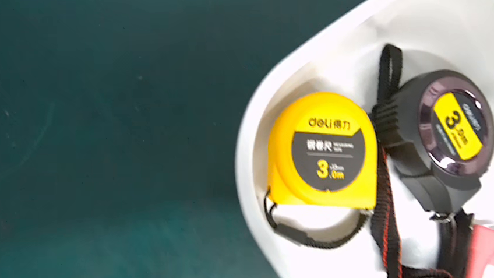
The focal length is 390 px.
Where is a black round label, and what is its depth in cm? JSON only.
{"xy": [328, 158], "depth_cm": 18.8}
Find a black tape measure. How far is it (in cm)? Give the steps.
Pixel: (433, 125)
Edges: (403, 86), (479, 185)
Span in pixels = sqrt((479 - 403)^2 + (185 - 86)^2) = 125 px
Actual span ≈ 6.2 cm
Depth = focal length * actual span / span in pixels = 390 * 6.2 / 125 = 19.3 cm
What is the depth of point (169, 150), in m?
0.19
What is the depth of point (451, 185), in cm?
19.8
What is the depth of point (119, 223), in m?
0.18
